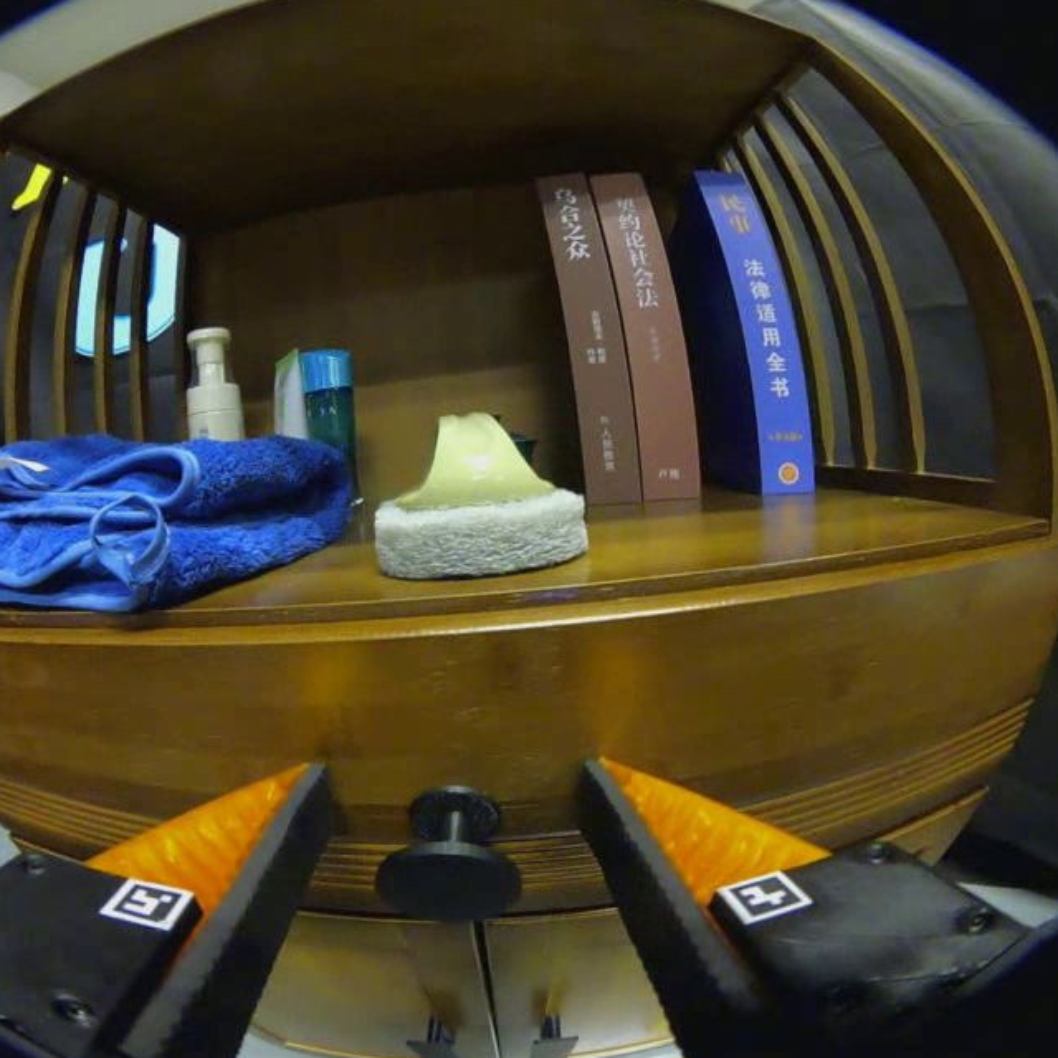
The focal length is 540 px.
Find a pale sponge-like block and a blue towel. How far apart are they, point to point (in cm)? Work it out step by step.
Pale sponge-like block: pixel (501, 538), depth: about 16.1 cm
Blue towel: pixel (119, 524), depth: about 15.5 cm
Gap in the image plane: about 12.6 cm
Depth gap = 16.1 - 15.5 = 0.6 cm
Total distance = sqrt(gap in the image plane^2 + depth gap^2) = sqrt(12.6^2 + 0.6^2) = 12.6 cm
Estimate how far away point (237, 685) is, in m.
0.136
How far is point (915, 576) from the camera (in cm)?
12.1
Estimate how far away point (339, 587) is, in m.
0.167
